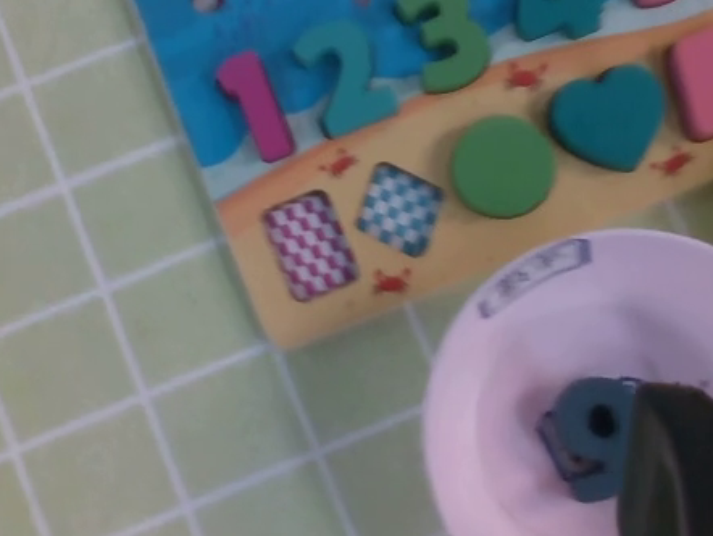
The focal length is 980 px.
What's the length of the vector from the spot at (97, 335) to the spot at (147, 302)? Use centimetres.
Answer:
2.0
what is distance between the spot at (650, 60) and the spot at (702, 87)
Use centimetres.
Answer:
2.1
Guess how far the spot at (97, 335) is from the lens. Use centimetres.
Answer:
33.9
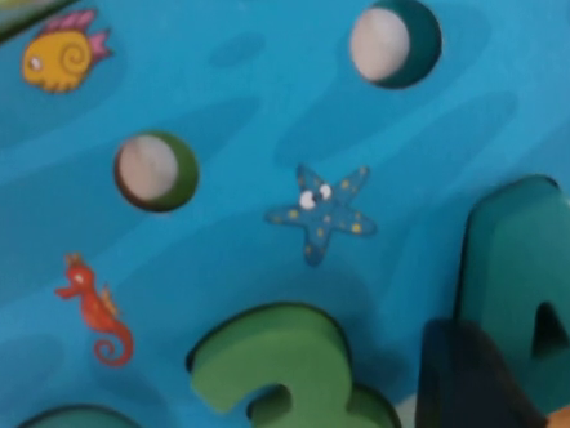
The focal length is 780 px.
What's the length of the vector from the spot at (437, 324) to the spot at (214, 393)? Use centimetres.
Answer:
3.6
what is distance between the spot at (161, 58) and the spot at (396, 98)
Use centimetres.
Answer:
3.4
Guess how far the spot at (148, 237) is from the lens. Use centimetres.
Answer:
12.1
